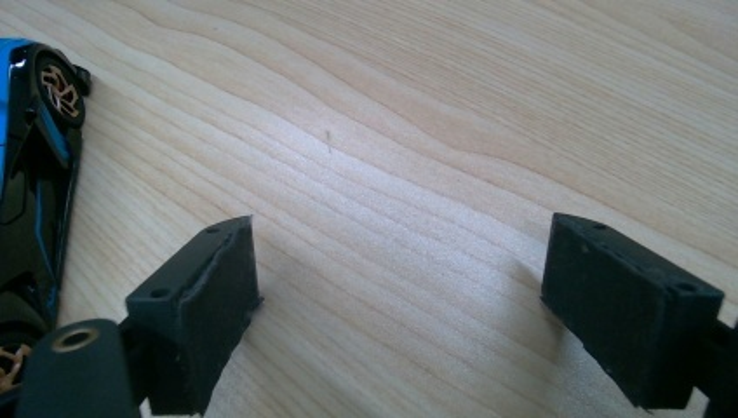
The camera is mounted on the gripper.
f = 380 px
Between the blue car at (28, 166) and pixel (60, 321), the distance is 43 mm.
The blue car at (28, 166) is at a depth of 102 mm.
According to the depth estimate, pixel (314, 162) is 124 mm from the camera.
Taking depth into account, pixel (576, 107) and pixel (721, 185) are 50 mm apart.
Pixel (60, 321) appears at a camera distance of 100 mm.
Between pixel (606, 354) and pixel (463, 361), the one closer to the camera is pixel (606, 354).
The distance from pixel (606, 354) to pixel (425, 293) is 44 mm.
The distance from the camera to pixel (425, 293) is 104 mm.
